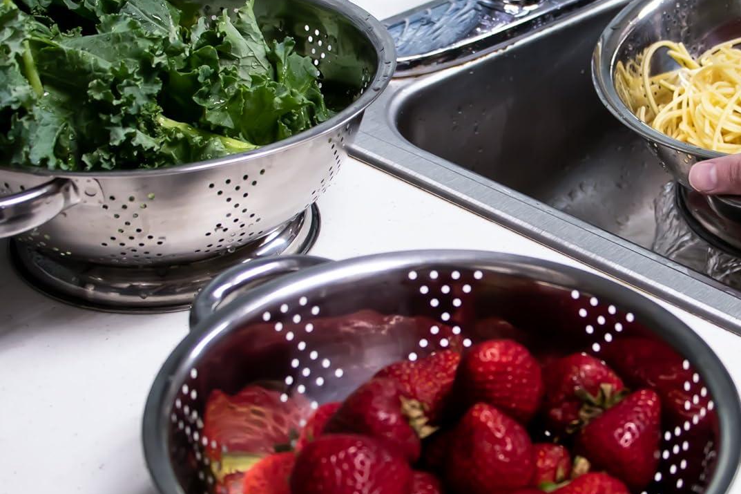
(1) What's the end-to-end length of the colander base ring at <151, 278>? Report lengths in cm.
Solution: 13.3 cm or so.
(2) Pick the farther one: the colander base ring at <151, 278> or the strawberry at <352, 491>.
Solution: The more distant is the colander base ring.
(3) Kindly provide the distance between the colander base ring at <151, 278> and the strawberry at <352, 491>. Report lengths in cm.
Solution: Approximately 23.6 cm.
